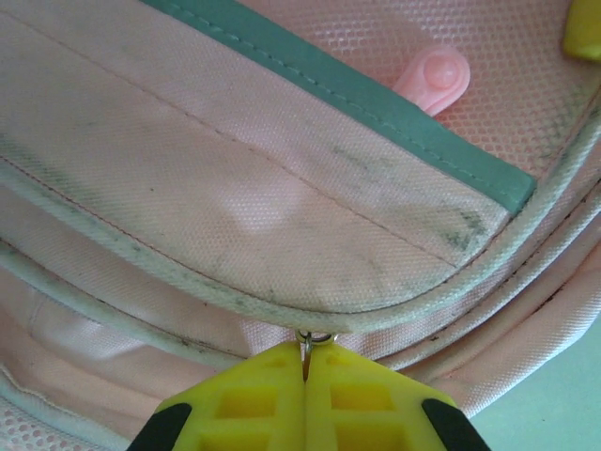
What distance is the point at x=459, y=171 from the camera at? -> 8.3 cm
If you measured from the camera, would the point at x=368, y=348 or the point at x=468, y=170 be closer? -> The point at x=468, y=170
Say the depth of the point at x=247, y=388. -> 7.1 cm
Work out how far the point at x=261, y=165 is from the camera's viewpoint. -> 8.6 cm
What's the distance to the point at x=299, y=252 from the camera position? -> 8.6 cm
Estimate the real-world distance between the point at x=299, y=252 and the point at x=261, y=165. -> 2.2 cm
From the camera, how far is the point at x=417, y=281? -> 8.4 cm
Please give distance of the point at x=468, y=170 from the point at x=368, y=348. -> 5.6 cm
